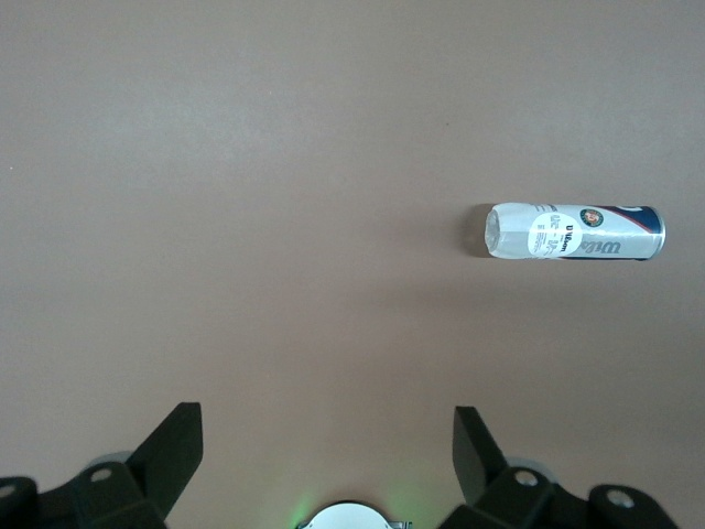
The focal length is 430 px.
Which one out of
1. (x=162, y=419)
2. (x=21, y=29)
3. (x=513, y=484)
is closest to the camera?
(x=513, y=484)

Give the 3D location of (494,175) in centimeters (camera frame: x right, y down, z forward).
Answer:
(19.3, -13.0, 59.4)

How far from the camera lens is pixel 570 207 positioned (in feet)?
1.827

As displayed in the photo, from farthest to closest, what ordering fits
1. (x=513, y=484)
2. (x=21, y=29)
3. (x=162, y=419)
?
(x=162, y=419) > (x=21, y=29) > (x=513, y=484)

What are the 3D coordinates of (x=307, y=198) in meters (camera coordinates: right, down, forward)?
(-0.067, -0.098, 0.595)

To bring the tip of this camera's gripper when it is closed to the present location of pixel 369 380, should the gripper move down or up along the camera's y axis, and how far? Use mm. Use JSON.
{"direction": "down", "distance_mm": 110}

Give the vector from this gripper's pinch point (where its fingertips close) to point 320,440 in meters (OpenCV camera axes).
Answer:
(-0.047, 0.211, 0.517)

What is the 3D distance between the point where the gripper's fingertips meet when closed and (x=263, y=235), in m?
0.470

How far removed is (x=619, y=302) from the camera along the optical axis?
641 mm

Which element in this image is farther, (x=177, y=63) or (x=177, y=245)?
(x=177, y=245)

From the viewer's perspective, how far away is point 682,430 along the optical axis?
0.693 metres

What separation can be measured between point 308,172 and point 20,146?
389mm

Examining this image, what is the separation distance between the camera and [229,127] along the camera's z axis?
57.1cm

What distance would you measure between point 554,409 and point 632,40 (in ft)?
1.778

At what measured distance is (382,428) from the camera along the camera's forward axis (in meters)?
0.679

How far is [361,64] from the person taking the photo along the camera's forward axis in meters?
0.557

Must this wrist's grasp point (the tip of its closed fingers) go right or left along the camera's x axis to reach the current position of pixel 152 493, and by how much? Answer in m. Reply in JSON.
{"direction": "left", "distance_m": 0.045}

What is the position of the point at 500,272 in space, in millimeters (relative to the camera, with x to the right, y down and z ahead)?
(213, 5, 626)

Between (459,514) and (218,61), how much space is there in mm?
600

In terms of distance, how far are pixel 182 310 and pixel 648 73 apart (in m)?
0.727

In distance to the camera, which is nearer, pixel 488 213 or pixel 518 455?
pixel 488 213

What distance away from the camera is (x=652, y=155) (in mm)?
593

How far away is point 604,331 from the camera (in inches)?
25.61

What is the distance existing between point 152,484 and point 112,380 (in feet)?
2.077

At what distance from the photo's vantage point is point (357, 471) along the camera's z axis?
696 mm

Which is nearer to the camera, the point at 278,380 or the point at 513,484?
the point at 513,484

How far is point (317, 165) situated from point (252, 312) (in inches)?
9.16
